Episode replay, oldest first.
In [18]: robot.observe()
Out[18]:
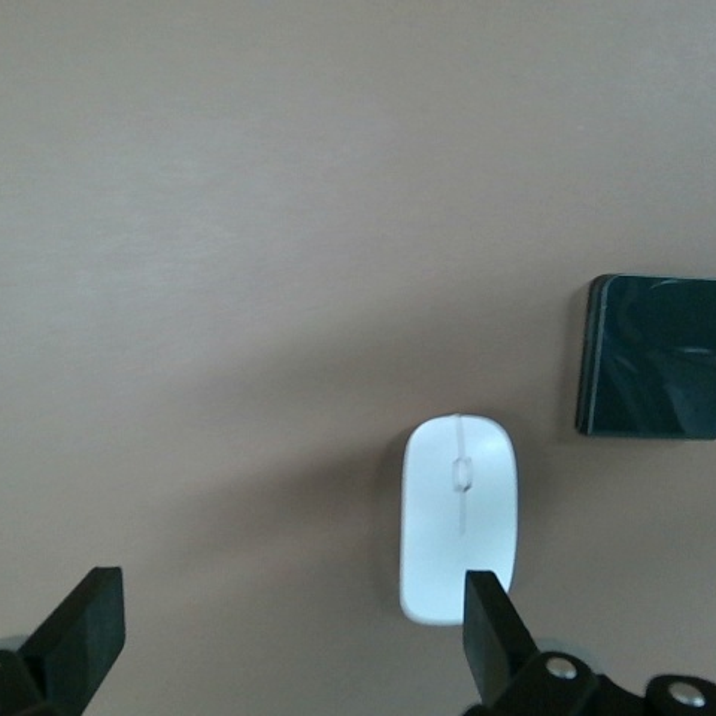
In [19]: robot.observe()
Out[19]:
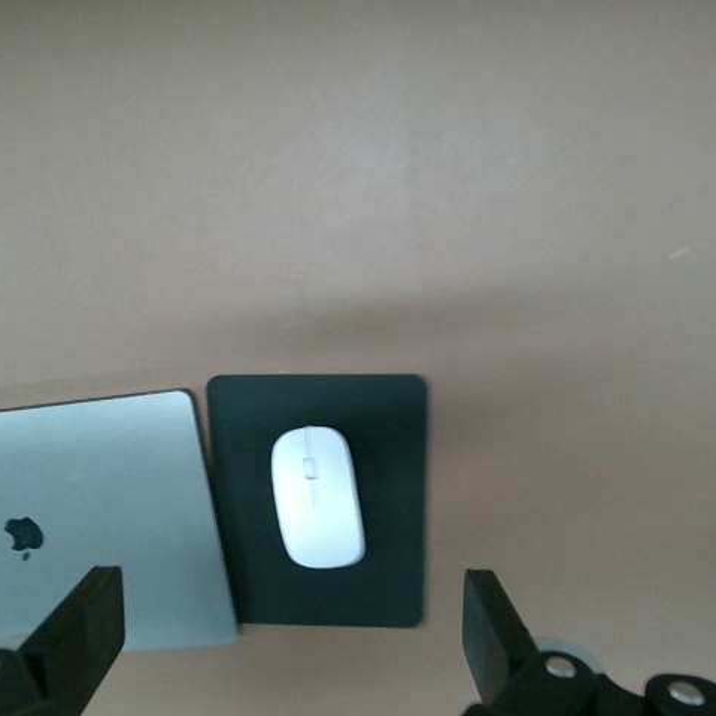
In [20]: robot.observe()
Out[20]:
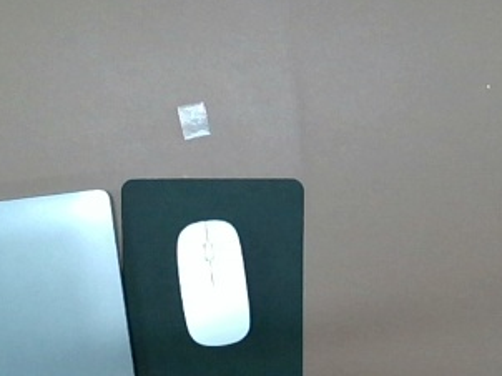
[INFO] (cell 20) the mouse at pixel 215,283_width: 5.8 centimeters
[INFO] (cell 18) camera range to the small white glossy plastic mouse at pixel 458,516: 28.8 centimeters
